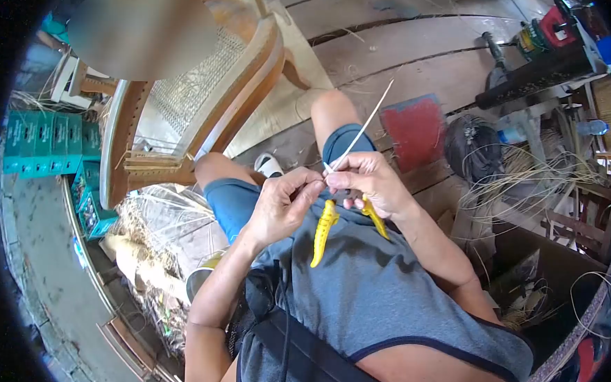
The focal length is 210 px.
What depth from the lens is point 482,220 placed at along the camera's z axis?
0.74 meters

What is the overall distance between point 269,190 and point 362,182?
0.12 m

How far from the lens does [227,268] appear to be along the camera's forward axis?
283 millimetres

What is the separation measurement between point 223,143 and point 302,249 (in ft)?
1.24

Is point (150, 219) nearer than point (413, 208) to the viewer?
No

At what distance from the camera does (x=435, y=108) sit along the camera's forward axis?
2.645 ft

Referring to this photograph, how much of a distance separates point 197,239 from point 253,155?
0.54 meters

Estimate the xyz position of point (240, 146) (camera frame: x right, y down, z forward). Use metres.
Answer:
(-0.295, -0.201, 0.916)

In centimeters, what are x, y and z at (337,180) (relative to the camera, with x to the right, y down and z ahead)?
(4.3, -1.4, 28.5)

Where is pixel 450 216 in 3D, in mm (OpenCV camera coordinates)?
(641, 117, 786)

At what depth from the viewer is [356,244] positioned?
0.35m

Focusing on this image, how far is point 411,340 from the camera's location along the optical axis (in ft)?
0.50

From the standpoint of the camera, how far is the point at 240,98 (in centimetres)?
46.3

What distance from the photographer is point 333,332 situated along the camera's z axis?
19.6 centimetres

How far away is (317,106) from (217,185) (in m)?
0.28

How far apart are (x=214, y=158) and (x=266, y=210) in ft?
0.99

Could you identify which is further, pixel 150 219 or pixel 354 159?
pixel 150 219

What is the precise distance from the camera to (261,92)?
527 millimetres

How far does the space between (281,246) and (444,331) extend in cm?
34.8

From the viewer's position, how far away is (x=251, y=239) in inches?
10.89
